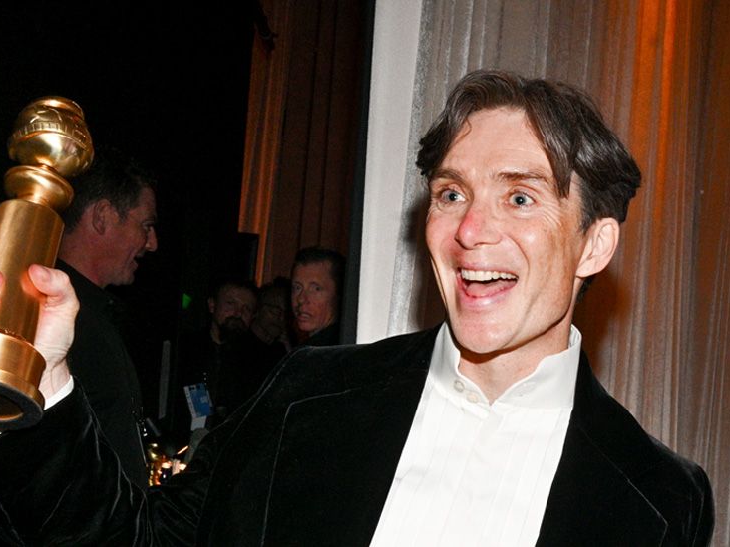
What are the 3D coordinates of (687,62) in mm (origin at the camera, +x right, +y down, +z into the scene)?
(1263, -828, 3738)

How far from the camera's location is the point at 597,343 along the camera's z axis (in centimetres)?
281

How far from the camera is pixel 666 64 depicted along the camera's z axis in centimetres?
359

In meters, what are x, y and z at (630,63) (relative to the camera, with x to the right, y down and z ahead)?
(0.73, -0.58, 2.62)

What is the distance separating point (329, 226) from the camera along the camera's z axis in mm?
9392

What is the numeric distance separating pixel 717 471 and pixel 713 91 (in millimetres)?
1591

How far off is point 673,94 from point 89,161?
284 cm

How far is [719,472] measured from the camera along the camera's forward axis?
3938mm

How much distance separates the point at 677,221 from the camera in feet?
11.2

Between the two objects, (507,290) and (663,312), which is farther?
(663,312)

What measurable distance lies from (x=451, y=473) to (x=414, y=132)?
960 millimetres

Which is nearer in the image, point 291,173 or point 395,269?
point 395,269

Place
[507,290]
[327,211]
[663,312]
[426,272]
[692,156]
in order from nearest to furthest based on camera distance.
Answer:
[507,290] → [426,272] → [663,312] → [692,156] → [327,211]

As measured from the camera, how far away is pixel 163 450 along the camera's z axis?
14.0 ft

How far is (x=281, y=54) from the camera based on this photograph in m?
10.2

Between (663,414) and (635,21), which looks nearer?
(635,21)

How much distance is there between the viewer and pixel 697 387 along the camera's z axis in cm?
394

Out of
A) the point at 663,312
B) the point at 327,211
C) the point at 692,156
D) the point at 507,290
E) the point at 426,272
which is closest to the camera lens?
the point at 507,290

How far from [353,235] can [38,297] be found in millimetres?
1263

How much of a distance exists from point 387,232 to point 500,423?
0.76 m

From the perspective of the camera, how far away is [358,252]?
2.33m

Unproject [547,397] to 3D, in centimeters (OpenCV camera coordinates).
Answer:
(33, 23, 173)

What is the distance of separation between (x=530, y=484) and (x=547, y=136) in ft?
2.02
